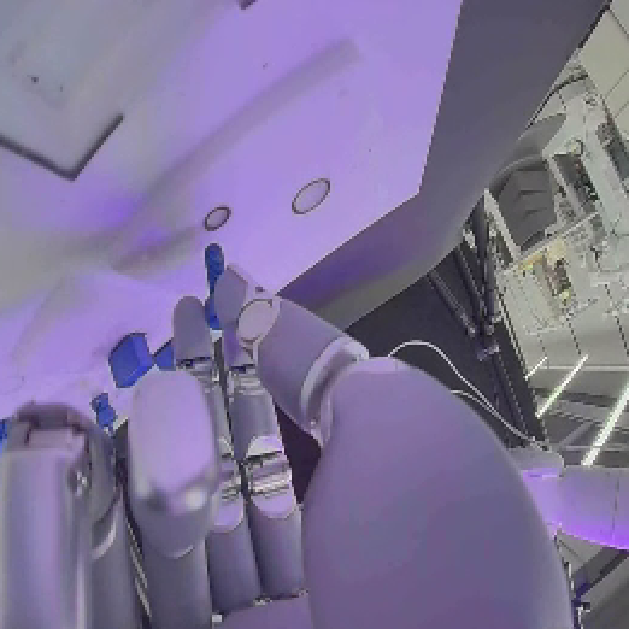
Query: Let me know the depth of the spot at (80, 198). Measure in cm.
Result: around 8.7 cm
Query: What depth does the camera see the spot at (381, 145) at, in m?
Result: around 0.170 m
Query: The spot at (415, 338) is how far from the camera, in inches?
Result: around 26.8 in
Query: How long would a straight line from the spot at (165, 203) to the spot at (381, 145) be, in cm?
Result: around 11.4 cm
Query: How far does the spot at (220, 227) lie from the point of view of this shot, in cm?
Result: around 14.5 cm
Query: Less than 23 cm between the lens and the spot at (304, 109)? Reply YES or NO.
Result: YES
